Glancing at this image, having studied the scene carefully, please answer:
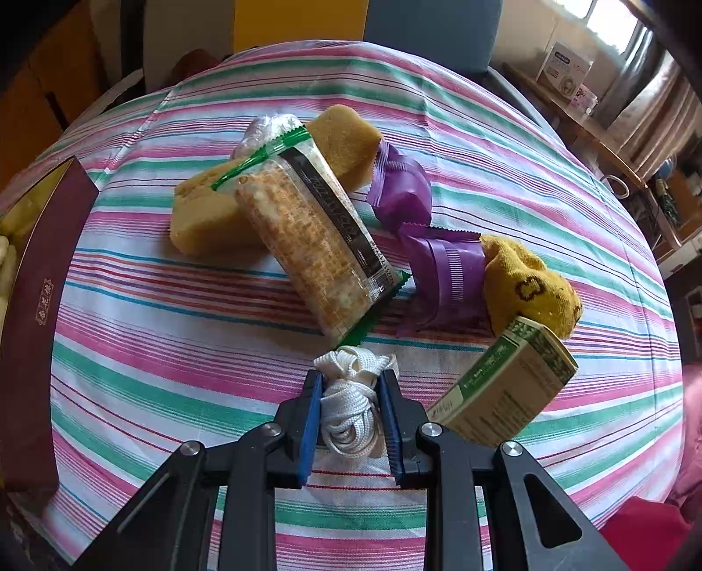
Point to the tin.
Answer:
(40,308)

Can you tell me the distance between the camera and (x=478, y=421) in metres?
0.091

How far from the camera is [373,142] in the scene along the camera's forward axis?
14.8 centimetres

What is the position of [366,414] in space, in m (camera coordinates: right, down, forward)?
(0.007, 0.043, 0.102)

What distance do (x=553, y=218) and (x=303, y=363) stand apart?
0.272 metres

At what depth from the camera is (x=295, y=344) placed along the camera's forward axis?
0.135 meters

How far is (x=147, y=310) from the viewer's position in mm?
129

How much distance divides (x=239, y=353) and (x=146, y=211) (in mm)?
142

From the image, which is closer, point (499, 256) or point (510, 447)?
point (510, 447)

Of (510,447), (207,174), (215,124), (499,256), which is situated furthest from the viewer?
(215,124)

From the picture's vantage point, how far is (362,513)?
0.342ft

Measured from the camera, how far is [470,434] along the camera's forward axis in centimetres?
9.3

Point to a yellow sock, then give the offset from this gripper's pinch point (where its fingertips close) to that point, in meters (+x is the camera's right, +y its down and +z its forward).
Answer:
(527, 286), offset (0.080, -0.046, -0.025)

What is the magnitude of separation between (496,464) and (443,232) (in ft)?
0.361

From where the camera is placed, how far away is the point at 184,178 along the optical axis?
171 mm

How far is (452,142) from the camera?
225mm

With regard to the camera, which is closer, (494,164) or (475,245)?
(475,245)

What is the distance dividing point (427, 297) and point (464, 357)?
0.046 m

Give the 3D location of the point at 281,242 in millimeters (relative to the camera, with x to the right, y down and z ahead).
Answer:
(-29, -27, 110)
